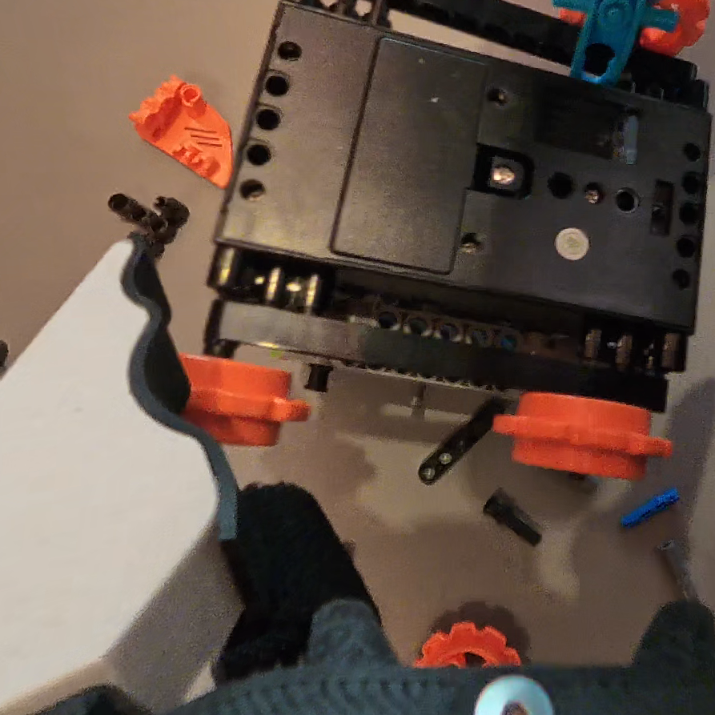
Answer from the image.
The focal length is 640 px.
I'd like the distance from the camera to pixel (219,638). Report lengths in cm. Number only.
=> 8.2
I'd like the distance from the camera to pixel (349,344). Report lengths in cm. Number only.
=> 13.7
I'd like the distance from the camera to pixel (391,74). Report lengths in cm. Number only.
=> 13.1
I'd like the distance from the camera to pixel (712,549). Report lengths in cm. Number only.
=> 23.3
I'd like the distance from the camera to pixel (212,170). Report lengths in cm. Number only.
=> 25.6
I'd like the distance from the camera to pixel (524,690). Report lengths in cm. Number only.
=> 5.4
